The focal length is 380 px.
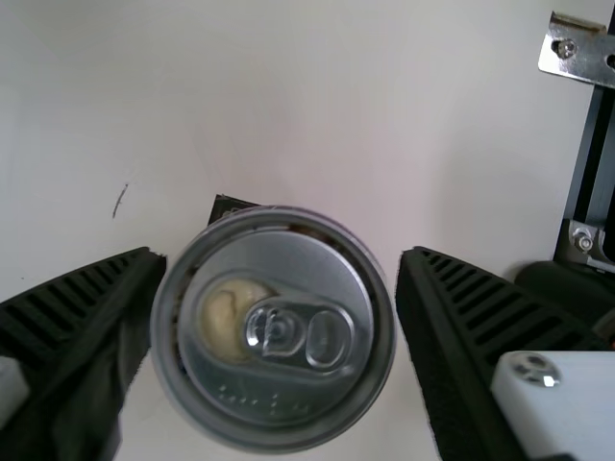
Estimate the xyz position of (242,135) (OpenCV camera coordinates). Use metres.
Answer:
(-0.040, -0.055, 0.232)

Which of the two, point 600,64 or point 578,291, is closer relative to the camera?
point 578,291

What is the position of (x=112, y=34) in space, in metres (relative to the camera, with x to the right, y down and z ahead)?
(-0.119, -0.116, 0.226)

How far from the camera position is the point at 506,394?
0.211 feet

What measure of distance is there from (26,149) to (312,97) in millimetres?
177

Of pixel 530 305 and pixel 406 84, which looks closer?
pixel 530 305

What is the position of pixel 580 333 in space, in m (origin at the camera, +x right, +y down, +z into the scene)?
(0.056, 0.022, 0.076)

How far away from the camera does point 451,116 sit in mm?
240

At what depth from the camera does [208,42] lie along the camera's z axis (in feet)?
0.75

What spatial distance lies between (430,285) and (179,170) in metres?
0.18

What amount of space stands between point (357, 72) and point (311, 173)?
7.0 cm

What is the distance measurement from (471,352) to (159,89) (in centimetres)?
22.5

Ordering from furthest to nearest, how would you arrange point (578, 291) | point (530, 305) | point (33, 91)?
1. point (33, 91)
2. point (578, 291)
3. point (530, 305)

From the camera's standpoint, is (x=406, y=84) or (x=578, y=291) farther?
(x=406, y=84)

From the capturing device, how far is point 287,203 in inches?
9.23

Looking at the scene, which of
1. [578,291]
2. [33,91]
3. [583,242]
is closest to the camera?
[578,291]

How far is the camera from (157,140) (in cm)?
22.9

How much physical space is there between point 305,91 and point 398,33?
0.07m

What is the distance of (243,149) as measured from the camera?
0.23 metres

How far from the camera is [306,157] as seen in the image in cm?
23.5

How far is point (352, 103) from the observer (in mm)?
236

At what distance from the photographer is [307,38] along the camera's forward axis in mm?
233

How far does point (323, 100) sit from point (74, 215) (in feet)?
0.55
